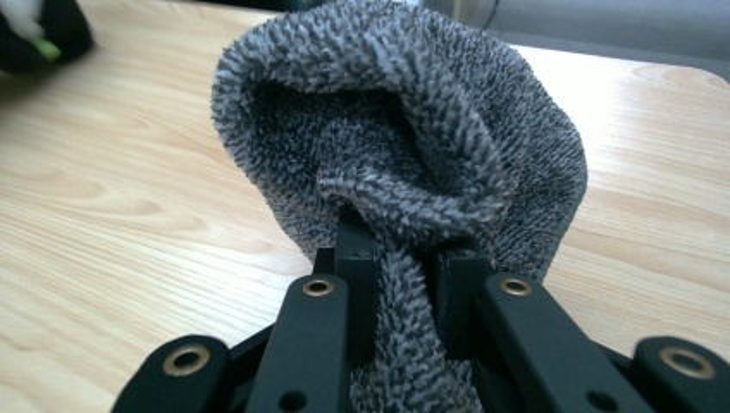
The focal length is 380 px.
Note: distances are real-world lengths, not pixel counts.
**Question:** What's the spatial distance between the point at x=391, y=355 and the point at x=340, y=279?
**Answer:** about 0.019 m

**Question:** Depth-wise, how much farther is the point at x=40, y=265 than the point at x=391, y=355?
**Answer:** about 0.144 m

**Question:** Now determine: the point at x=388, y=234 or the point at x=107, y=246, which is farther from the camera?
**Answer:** the point at x=107, y=246

